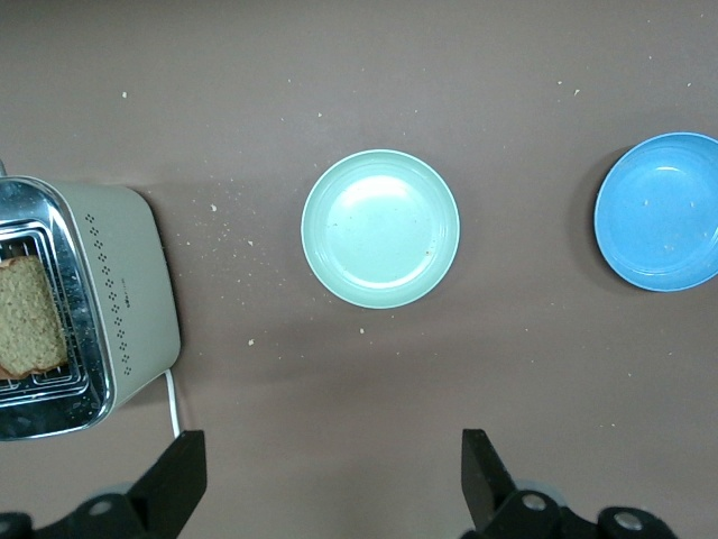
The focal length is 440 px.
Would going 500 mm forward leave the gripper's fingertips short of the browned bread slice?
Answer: No
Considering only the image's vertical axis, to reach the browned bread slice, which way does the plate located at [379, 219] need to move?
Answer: down
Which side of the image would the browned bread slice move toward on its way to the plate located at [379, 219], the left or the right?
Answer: right
